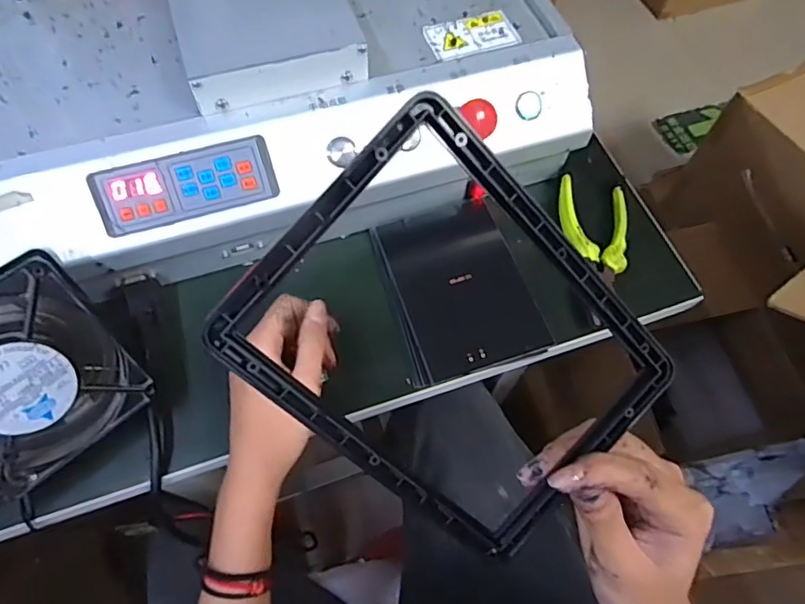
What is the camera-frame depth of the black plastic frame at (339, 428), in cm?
20.8
